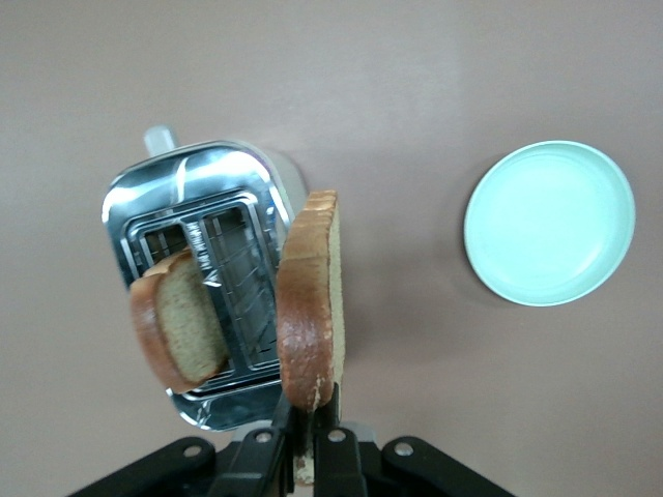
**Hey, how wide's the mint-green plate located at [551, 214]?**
8.0 inches

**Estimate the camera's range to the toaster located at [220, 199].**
12.5 inches

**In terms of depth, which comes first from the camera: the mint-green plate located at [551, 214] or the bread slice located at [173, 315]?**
The bread slice

